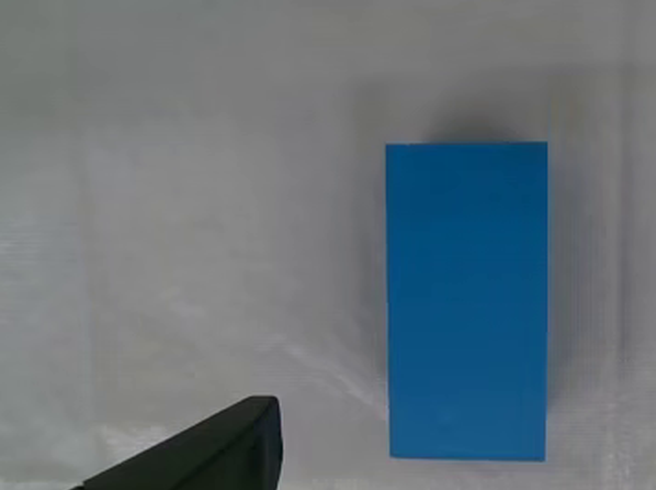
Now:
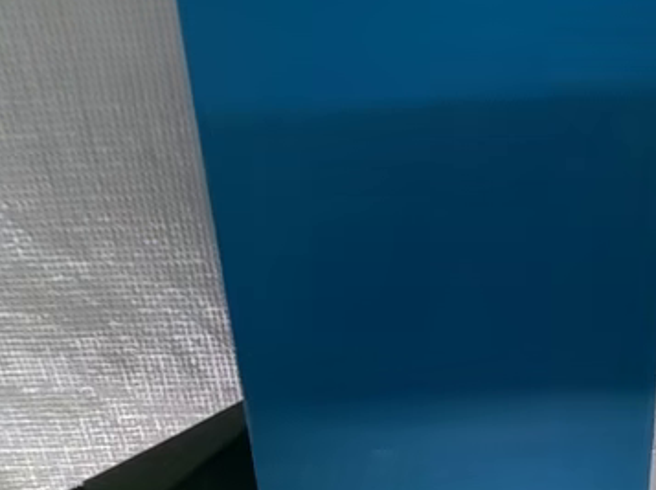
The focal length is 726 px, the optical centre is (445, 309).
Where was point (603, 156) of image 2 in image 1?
[526, 217]
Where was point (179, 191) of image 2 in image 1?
[353, 252]
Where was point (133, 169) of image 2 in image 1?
[333, 242]
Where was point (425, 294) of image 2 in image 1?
[463, 265]
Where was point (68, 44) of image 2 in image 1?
[314, 186]
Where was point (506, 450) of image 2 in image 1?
[492, 332]
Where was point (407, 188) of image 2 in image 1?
[458, 226]
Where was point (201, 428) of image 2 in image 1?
on the gripper
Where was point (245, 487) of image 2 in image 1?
on the gripper
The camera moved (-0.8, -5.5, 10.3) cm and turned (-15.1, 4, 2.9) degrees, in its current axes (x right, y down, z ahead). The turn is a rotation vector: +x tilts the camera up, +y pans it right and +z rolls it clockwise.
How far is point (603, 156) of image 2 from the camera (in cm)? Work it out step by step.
In image 1: (526, 217)
Lens distortion: small
Corrected for the turn = (526, 217) rotated by (15.1, -4, -2.9) degrees = (469, 9)
Parallax in y = 9 - 156 = -147 px
Pixels from centre = 9 - 309 = -300 px
Depth = (focal length · move down - pixels from centre · move ahead) / parallax = (726 · (-5.5) - (-300) · 10.3) / (-147) = (-3993 - (-3090)) / (-147) = -903 / (-147) = 6.1 cm
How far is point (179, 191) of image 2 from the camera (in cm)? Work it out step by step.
In image 1: (353, 252)
Lens distortion: small
Corrected for the turn = (353, 252) rotated by (15.1, -4, -2.9) degrees = (286, 55)
Parallax in y = 55 - 191 = -136 px
Pixels from centre = 55 - 309 = -254 px
Depth = (focal length · move down - pixels from centre · move ahead) / parallax = (726 · (-5.5) - (-254) · 10.3) / (-136) = (-3993 - (-2616.2)) / (-136) = -1376.8 / (-136) = 10.1 cm
